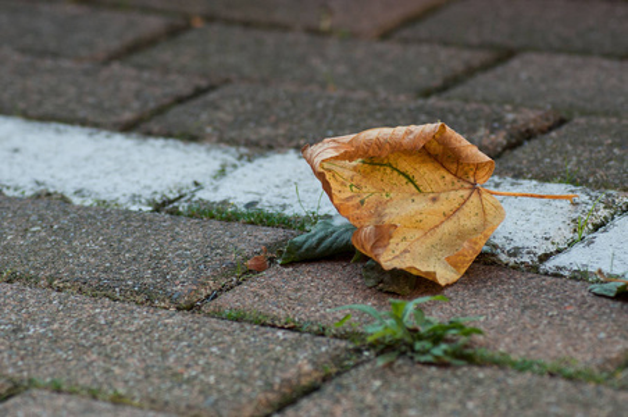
* **the brown paving stone at x=335, y=118 long side:** 23.2cm.
* **longest extent of the leaf stem:** 4.3cm.
* **width (the dry autumn leaf at x=411, y=196):** 8.4cm.
* **nearest to cam (the brown paving stone at x=335, y=118|the dry autumn leaf at x=411, y=196):** The dry autumn leaf.
* **front-most of the small green plant at x=416, y=332, the leaf stem:** The small green plant.
